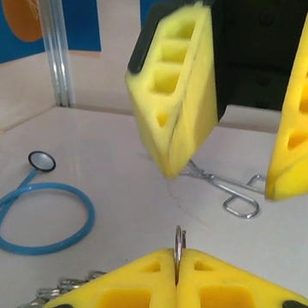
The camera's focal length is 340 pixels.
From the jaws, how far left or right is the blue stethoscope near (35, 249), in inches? Lining my fingers up with the blue stethoscope near (35, 249) takes a sideways move of 6.2 in to the left.
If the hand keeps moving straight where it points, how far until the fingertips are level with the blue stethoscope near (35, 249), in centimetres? The fingertips would come level with the blue stethoscope near (35, 249) after a forward move of 21.9 cm.
